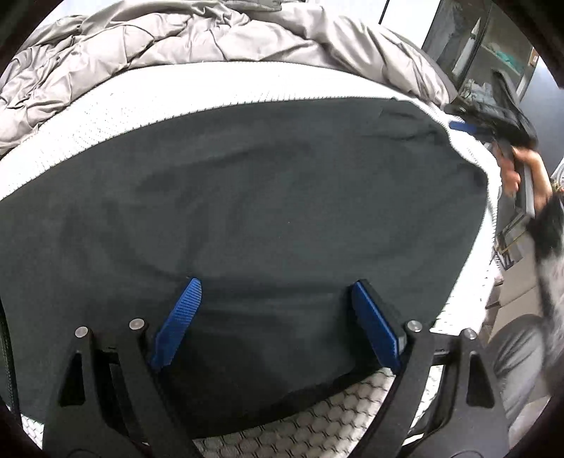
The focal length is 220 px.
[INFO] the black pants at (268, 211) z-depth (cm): 19.1
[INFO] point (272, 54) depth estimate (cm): 39.8
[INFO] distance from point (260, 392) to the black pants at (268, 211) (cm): 14.4
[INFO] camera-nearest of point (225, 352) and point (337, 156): point (225, 352)
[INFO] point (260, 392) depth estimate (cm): 11.1
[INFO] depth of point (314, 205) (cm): 20.3
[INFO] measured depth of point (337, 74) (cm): 42.1
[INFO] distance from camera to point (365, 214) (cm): 20.5
